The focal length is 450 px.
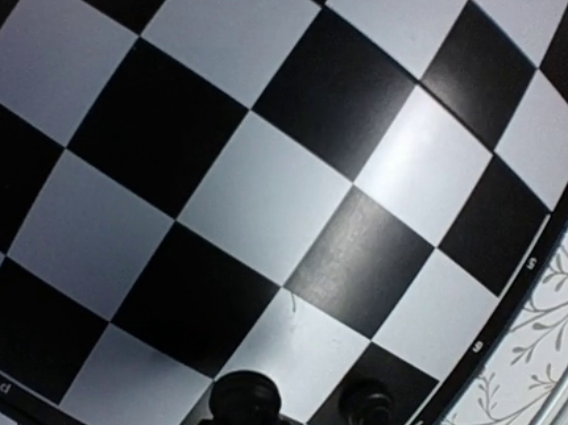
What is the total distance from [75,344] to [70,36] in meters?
0.077

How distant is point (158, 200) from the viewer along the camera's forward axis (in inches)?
4.02

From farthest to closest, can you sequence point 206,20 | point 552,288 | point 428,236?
point 552,288, point 428,236, point 206,20

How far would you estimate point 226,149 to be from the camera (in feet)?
0.340

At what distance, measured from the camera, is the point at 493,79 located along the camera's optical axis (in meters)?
0.116

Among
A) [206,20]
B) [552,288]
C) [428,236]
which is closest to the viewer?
[206,20]

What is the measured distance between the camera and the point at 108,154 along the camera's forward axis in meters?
0.098

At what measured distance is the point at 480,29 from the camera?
0.369 ft

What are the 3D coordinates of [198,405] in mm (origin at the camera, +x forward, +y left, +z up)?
(113, 23, -53)

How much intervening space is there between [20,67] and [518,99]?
135 mm

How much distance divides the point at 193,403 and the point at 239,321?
2.7 cm

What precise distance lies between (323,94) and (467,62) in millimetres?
44

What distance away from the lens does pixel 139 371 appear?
4.26 inches

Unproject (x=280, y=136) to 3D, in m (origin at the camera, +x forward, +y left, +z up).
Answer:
(0.106, 0.001, 0.018)

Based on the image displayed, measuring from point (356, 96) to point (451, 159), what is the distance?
0.032 m

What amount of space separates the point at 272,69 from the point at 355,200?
1.51 inches

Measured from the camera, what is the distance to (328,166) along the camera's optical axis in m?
0.109

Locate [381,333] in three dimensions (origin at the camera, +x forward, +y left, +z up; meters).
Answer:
(0.121, -0.028, -0.034)

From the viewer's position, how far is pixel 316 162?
10.9cm

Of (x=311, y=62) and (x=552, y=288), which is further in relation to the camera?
(x=552, y=288)

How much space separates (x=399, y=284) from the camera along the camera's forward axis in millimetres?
120

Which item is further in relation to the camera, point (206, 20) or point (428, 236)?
point (428, 236)

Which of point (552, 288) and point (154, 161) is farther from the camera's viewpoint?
point (552, 288)
